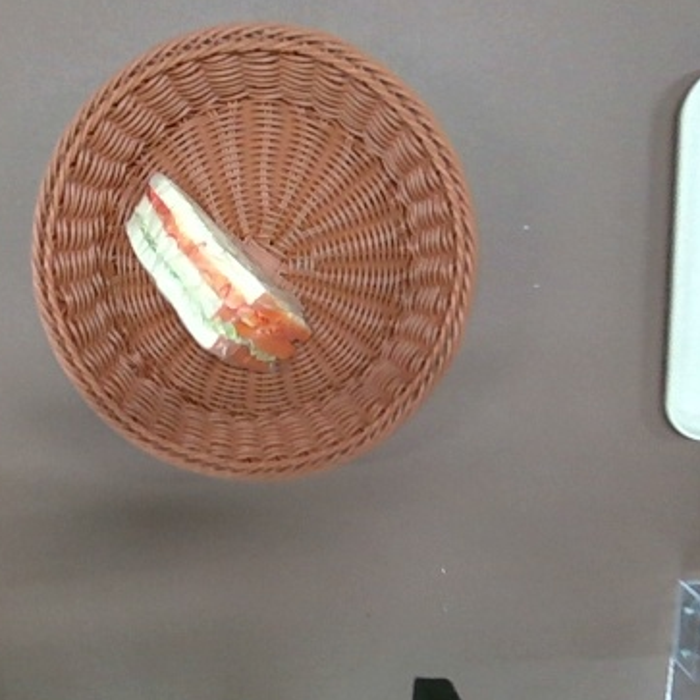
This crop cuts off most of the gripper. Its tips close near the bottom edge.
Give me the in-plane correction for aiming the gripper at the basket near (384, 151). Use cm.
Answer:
right by 10.2, up by 19.4
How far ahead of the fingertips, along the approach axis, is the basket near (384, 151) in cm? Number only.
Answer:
37.6
